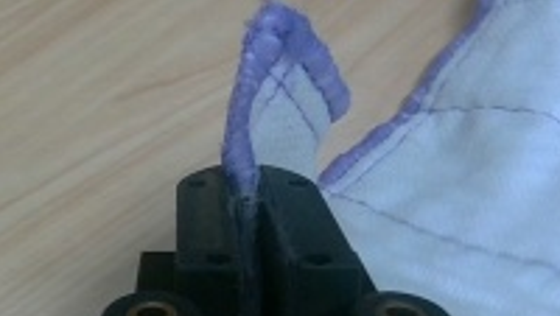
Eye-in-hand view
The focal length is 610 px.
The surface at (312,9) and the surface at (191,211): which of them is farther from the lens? surface at (312,9)
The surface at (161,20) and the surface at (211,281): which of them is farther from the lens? surface at (161,20)
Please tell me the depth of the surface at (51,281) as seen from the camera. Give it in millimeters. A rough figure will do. 161
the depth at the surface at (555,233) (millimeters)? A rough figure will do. 179
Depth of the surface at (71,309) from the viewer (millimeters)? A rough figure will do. 157
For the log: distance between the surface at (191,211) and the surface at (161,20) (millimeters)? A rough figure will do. 142
